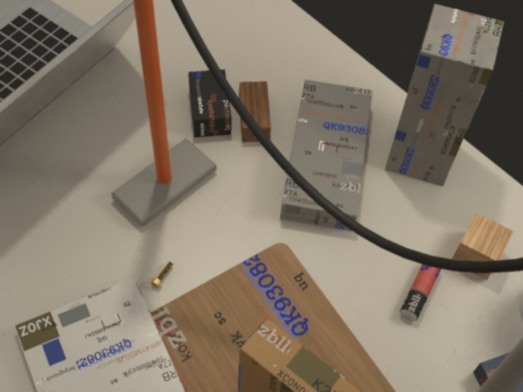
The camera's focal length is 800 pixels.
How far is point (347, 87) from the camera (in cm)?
98.4
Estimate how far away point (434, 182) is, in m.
0.953
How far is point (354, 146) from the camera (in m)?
0.938
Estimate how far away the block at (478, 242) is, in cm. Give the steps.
True size ≈ 4.3 cm
Edges: (464, 235), (501, 254)
Size in the image = √((501 − 464)² + (254 − 235)²) = 42 px
Distance = focal length × true size ÷ size in the image = 800 × 4.3 ÷ 42 = 81.9 cm
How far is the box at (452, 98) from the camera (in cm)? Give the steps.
True size ≈ 7.2 cm
Edges: (410, 85), (477, 106)
Size in the image = √((477 − 410)² + (106 − 85)²) = 70 px
Distance = focal length × true size ÷ size in the image = 800 × 7.2 ÷ 70 = 82.3 cm
